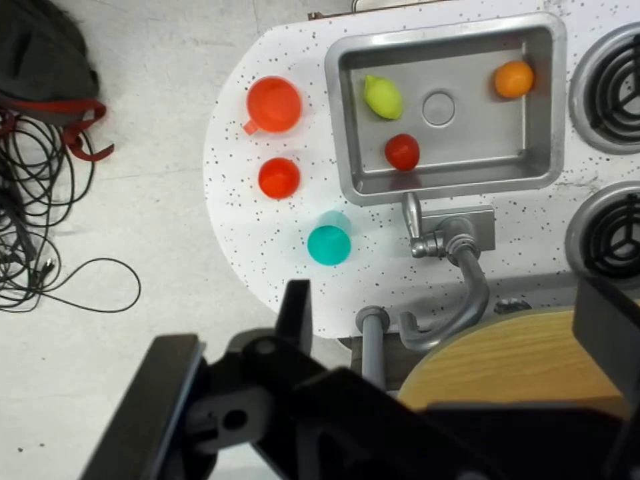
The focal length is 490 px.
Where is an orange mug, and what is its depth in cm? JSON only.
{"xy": [273, 95], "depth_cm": 49.5}
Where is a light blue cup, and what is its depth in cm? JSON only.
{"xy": [329, 241], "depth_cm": 51.7}
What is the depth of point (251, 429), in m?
0.10
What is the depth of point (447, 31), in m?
0.50
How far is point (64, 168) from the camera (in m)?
1.15
